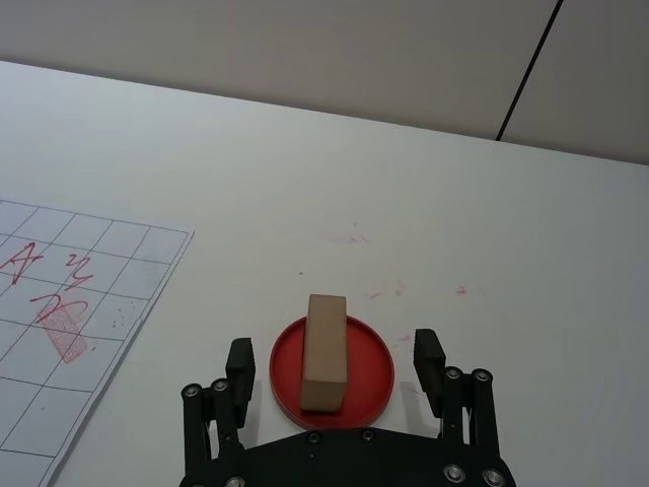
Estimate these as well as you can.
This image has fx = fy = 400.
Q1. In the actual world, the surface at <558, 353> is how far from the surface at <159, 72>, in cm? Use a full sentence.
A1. The surface at <558, 353> and the surface at <159, 72> sit about 43 centimetres from each other.

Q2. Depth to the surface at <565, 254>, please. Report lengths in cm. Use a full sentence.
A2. Relative to the camera, the surface at <565, 254> sits at a depth of 30 centimetres.

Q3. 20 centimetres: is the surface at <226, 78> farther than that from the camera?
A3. Yep.

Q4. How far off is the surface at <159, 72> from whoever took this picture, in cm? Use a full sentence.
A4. The distance from the camera to the surface at <159, 72> is 41 centimetres.

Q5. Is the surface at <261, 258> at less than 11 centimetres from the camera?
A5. Nope.

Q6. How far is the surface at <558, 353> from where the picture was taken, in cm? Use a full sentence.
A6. From the lens, the surface at <558, 353> is about 23 centimetres away.

